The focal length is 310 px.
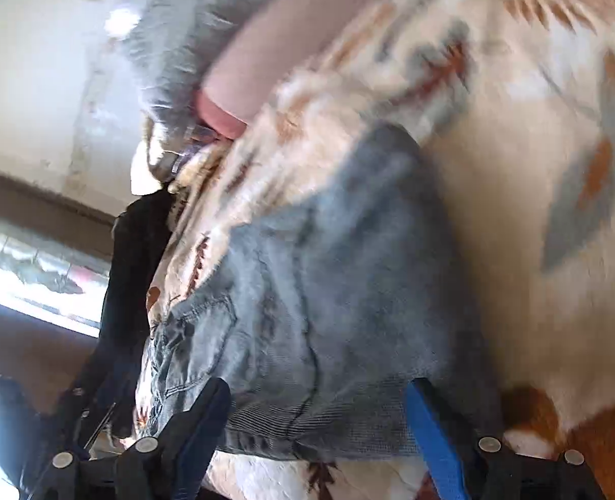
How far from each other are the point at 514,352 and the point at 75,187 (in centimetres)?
170.5

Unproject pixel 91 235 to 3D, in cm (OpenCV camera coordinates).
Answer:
(-100.8, -10.8, 122.1)

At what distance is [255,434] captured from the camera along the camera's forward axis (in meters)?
0.155

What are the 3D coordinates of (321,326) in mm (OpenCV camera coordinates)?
(8, 42, 168)

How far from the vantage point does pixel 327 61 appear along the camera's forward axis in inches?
17.21

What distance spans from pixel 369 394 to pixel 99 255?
146.8 cm

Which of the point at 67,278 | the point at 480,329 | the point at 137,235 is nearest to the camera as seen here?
the point at 480,329

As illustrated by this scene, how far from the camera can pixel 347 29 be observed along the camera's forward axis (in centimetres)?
47.1

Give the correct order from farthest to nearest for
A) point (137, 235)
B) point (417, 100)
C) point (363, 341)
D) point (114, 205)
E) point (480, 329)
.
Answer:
point (114, 205)
point (137, 235)
point (417, 100)
point (363, 341)
point (480, 329)

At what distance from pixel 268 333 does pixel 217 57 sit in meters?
0.677

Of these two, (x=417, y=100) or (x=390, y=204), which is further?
(x=417, y=100)

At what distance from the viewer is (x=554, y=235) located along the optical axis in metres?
0.098

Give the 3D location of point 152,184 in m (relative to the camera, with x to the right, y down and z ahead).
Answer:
(-0.481, -0.219, 0.887)

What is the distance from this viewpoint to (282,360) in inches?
7.34

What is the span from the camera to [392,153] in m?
0.163

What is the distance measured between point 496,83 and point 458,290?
0.146 metres

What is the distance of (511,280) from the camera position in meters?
0.109

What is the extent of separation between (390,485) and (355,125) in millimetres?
271

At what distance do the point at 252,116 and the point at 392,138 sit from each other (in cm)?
61.5

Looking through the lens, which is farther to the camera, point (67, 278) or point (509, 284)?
point (67, 278)

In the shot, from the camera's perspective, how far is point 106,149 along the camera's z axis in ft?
3.613

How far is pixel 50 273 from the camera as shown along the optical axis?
3.361 ft

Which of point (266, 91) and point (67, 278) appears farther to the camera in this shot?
point (67, 278)
